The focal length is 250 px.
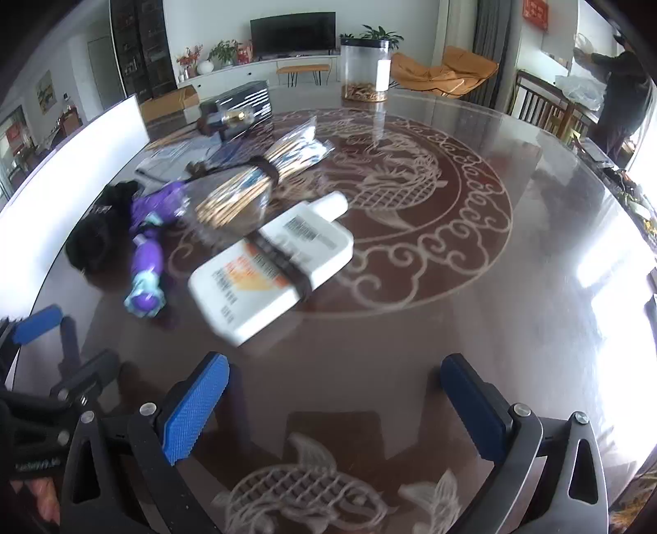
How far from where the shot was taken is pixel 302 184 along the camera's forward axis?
0.19m

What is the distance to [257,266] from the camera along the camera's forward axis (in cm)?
12.4

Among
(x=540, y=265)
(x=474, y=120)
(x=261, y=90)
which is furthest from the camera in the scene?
(x=474, y=120)

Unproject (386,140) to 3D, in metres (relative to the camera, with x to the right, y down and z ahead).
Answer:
(0.059, -0.156, 0.243)

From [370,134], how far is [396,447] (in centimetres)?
28.8

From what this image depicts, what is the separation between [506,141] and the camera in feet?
0.95

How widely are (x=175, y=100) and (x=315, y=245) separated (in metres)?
2.92

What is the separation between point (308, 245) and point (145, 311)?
104 mm

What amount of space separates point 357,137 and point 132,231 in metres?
0.24

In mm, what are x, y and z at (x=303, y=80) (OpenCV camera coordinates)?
(-293, -2006, 1918)

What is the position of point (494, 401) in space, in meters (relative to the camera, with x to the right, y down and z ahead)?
(0.056, 0.041, 0.068)

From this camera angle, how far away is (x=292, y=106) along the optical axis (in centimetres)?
32.4

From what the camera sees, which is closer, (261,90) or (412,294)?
(412,294)

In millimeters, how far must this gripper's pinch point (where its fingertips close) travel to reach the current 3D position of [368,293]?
36

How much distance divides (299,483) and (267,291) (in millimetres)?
90

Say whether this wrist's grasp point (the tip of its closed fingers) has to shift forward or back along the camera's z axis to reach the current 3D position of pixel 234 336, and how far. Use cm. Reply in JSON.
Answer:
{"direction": "back", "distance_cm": 2.5}

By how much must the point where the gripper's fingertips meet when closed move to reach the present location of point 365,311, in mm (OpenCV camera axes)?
(16, -22, 0)

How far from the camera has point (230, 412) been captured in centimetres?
9.9

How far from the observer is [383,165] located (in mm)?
210

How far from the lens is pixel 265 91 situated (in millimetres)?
261

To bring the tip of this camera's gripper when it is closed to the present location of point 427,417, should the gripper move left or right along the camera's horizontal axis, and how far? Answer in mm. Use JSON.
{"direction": "right", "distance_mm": 42}

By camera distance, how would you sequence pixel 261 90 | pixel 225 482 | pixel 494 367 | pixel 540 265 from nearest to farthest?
pixel 225 482 < pixel 494 367 < pixel 540 265 < pixel 261 90

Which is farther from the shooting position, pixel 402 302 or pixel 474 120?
pixel 474 120

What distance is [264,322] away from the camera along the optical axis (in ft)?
0.37

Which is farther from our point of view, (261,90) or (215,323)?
(261,90)

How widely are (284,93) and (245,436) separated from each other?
1.736 ft

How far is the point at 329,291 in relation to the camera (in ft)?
0.45
